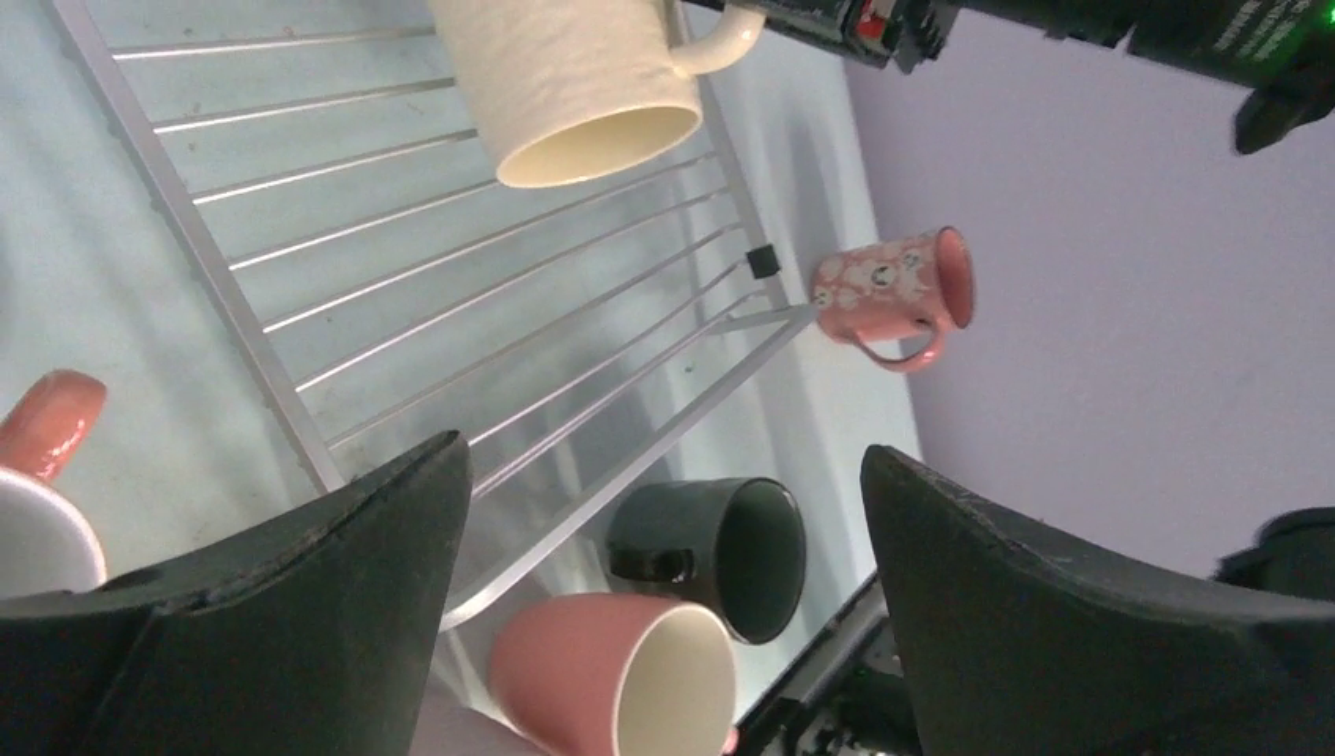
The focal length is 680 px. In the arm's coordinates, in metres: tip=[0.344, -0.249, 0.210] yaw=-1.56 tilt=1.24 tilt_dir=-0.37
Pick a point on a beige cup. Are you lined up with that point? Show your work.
Beige cup: at (576, 74)
Going straight down, the gripper lands at: (315, 487)
Error right in the picture ≈ 0.028 m
Error up in the picture ≈ 0.143 m
Picture right, in the arm's axes = (cos(yaw), sin(yaw)) = (cos(-1.56), sin(-1.56)) = (0.011, -1.000)
Picture up, in the arm's axes = (-sin(yaw), cos(yaw)) = (1.000, 0.011)
Move = error right × picture right + error up × picture up = 0.028 × (0.011, -1.000) + 0.143 × (1.000, 0.011) = (0.143, -0.026) m
New position = tip + move = (0.344, -0.249) + (0.143, -0.026) = (0.487, -0.275) m
Distance to move = √(0.143² + (-0.026)²) = 0.145 m
Lined up (within 0.02 m)? 0.145 ≥ 0.02, so no
